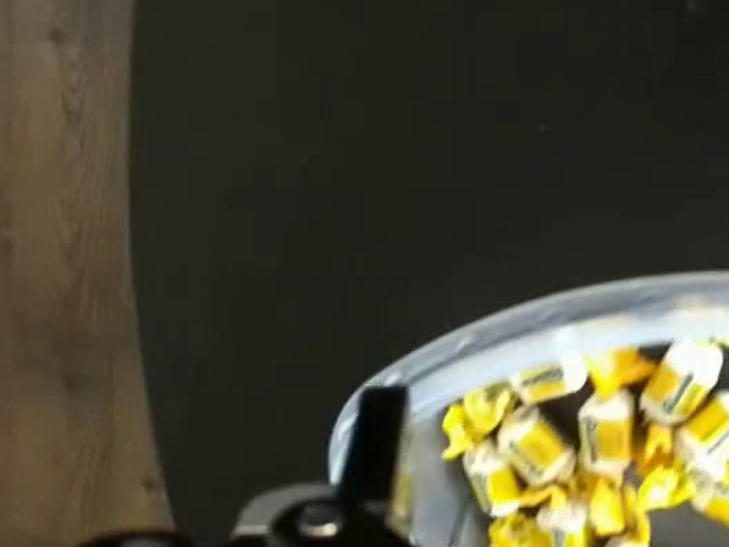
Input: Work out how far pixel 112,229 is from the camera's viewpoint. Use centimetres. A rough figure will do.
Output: 133cm
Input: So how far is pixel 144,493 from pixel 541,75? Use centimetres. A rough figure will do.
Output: 132cm
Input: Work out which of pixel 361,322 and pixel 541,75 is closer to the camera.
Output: pixel 541,75
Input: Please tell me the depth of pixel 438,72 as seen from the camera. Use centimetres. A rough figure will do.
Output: 28cm
